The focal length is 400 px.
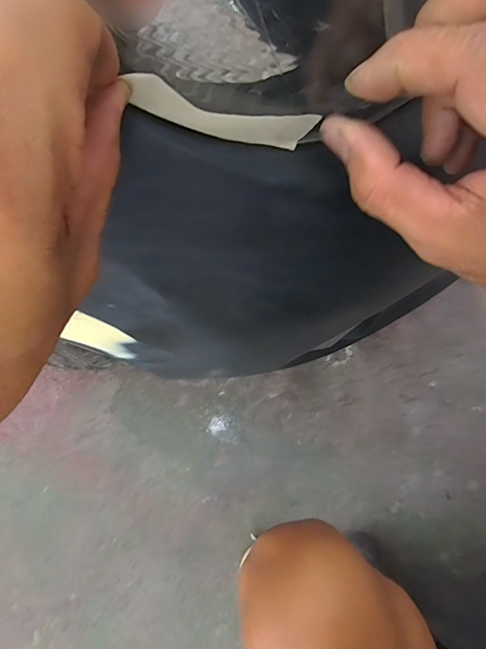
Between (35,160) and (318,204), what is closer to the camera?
(35,160)

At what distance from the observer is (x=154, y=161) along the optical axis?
6.48 inches

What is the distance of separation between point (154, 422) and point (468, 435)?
0.555m

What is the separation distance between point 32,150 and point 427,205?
14.0 centimetres

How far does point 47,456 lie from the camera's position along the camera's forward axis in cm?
70.1

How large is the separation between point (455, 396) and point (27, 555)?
777mm

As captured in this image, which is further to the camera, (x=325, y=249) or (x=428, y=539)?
(x=428, y=539)

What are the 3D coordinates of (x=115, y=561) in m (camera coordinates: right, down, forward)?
(-0.206, 0.383, 0.650)

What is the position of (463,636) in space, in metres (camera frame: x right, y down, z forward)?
(0.333, 0.471, 0.605)

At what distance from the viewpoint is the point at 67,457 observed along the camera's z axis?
0.697m

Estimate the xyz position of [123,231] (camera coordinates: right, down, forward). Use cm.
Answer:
(-5.7, -4.5, 19.2)

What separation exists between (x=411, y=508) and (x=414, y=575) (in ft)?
0.317

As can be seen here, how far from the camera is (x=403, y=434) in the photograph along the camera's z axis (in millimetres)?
703

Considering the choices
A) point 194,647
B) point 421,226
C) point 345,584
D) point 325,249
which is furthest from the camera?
point 194,647

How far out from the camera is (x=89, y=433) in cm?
71.1

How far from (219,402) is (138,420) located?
14.7cm

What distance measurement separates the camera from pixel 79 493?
67.2cm

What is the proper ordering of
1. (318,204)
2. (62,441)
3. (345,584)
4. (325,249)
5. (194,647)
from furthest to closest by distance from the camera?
(62,441), (194,647), (345,584), (325,249), (318,204)

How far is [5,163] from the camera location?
2.69 inches

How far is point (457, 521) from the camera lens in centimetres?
66.2

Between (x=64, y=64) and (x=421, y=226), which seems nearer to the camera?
(x=64, y=64)

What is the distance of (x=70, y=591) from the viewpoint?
642mm
